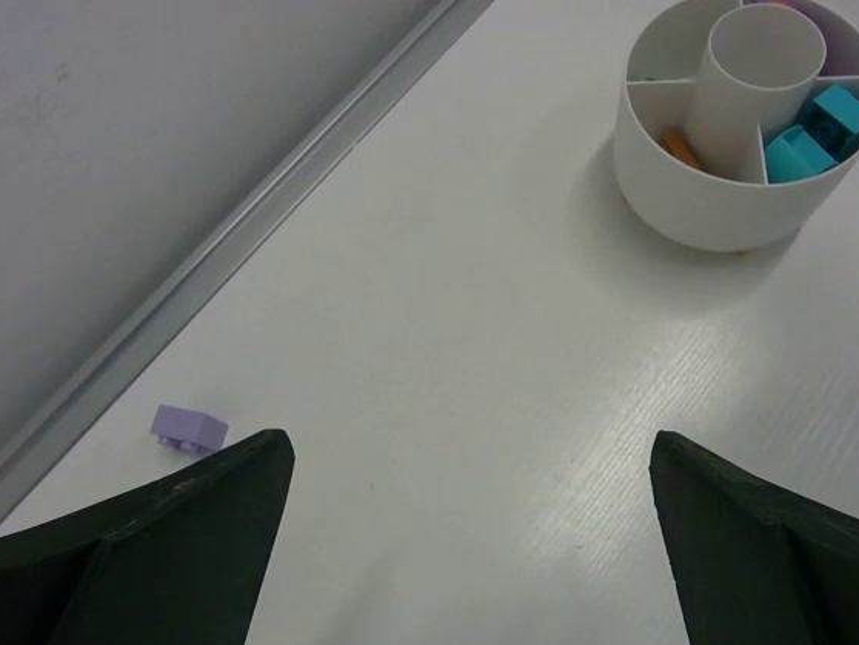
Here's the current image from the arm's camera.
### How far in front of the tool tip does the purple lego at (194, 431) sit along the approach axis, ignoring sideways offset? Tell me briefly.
The purple lego at (194, 431): 0.123 m.

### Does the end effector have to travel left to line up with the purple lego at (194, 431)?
yes

